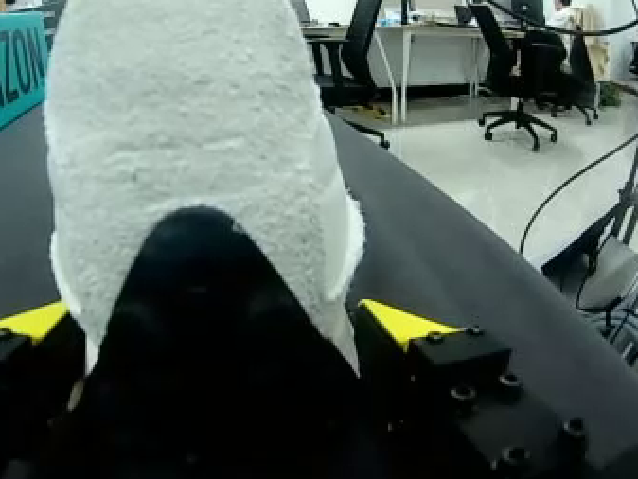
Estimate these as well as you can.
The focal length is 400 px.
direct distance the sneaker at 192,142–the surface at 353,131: 302 mm
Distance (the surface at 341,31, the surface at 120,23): 2797 mm
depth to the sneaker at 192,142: 57 mm
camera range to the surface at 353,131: 344 mm
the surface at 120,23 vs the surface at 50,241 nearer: the surface at 120,23
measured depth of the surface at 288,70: 60 mm
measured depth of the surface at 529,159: 2367 mm
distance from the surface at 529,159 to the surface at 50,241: 2731 mm
